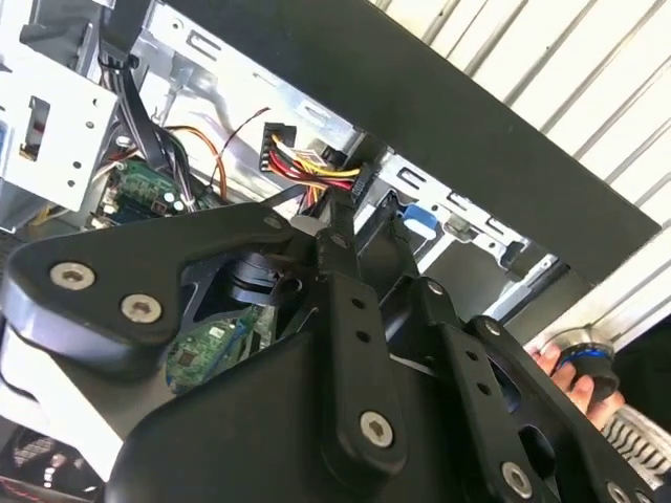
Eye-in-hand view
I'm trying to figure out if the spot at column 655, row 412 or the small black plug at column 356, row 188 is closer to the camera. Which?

The small black plug at column 356, row 188 is nearer.

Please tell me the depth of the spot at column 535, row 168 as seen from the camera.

Around 6.4 inches.

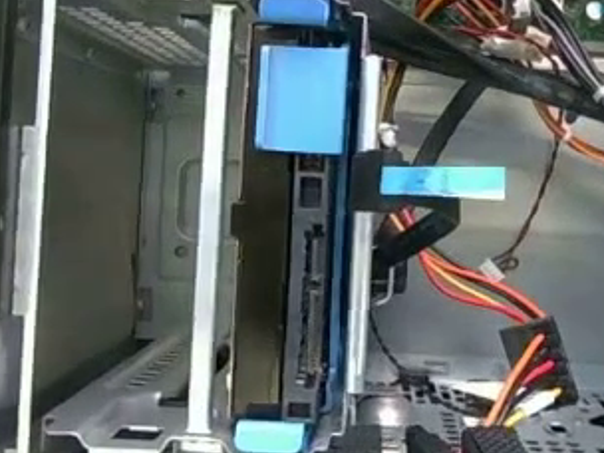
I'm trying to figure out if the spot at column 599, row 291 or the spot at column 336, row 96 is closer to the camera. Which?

The spot at column 336, row 96 is nearer.

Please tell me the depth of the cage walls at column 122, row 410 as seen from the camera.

Around 9.0 inches.

